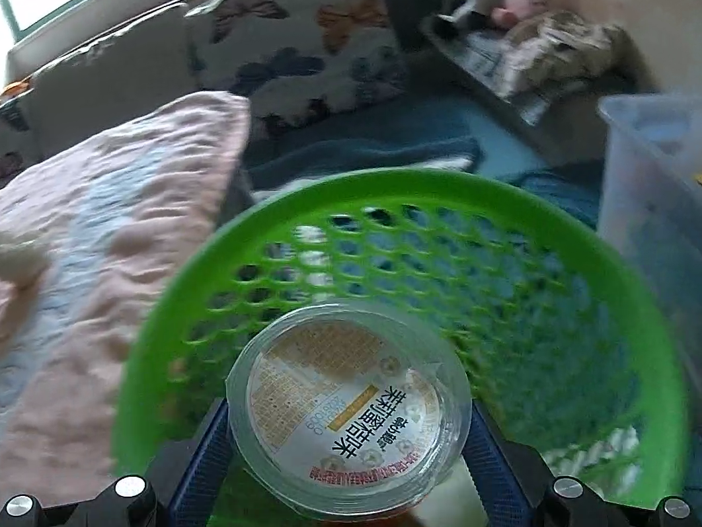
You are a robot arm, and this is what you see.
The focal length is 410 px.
true width of the round yogurt tub at (349, 400) ... 6.7 cm
the round yogurt tub at (349, 400) or the green basket at (562, 340) farther away ... the green basket
